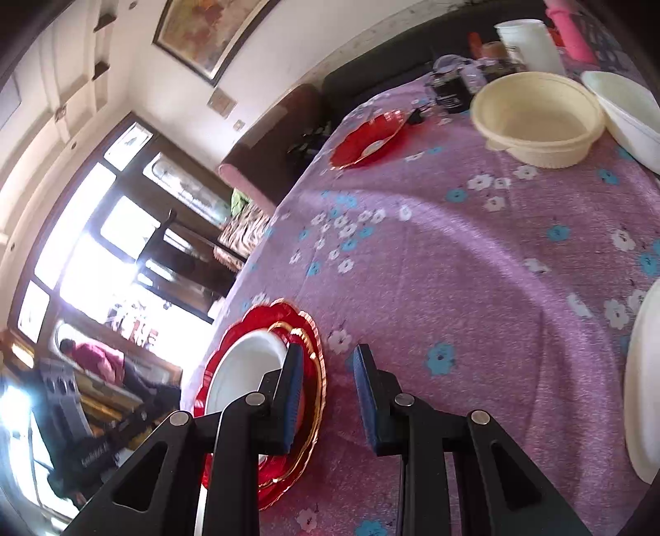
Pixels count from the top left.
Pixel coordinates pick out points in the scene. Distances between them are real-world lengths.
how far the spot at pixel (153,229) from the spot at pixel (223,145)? Approximately 4.3 feet.
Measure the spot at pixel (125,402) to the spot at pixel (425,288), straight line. Approximately 11.3 feet.
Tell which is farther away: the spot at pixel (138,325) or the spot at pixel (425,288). The spot at pixel (138,325).
